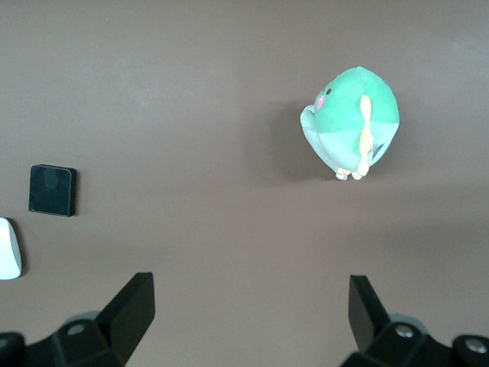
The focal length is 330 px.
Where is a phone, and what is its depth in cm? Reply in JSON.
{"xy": [51, 191], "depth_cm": 57.1}
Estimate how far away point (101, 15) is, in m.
0.551
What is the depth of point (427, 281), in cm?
58.2
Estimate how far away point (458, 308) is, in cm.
58.5
